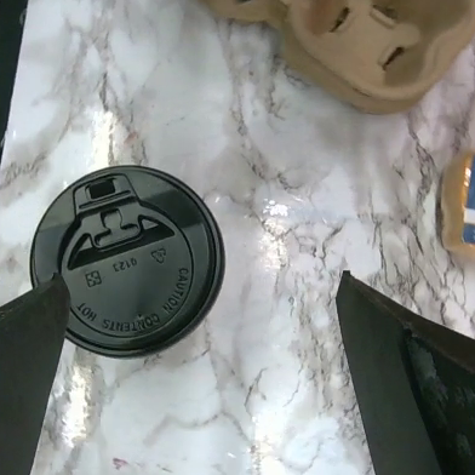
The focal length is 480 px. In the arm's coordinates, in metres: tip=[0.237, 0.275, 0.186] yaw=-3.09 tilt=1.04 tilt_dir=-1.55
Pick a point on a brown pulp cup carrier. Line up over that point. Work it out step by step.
Brown pulp cup carrier: pixel (375, 24)
Where the gripper would land: (200, 297)
Error right in the picture ≈ 0.124 m
Error up in the picture ≈ 0.190 m
Picture right, in the arm's axes = (cos(yaw), sin(yaw)) = (cos(-3.09), sin(-3.09)) = (-0.999, -0.052)
Picture up, in the arm's axes = (-sin(yaw), cos(yaw)) = (0.052, -0.999)
Move = error right * picture right + error up * picture up = 0.124 * (-0.999, -0.052) + 0.190 * (0.052, -0.999) = (-0.114, -0.196) m
Goal = tip + move = (0.237, 0.275) + (-0.114, -0.196) = (0.123, 0.079) m
Distance to move = sqrt((-0.114)^2 + (-0.196)^2) = 0.227 m
Lined up to begin with (within 0.02 m)? 0.227 >= 0.02, so no
